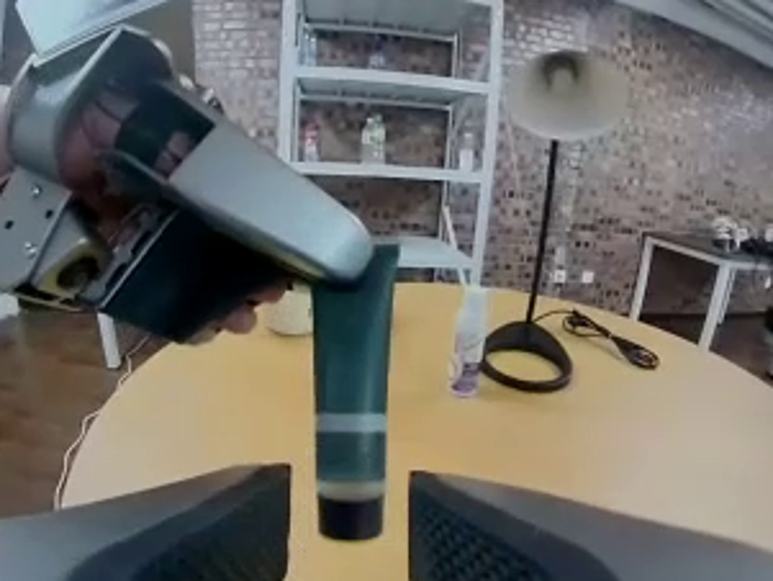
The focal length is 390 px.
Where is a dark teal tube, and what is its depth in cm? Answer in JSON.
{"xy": [350, 381], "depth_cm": 13.2}
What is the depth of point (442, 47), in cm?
215.0
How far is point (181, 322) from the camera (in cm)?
16.0
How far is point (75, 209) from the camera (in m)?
0.12
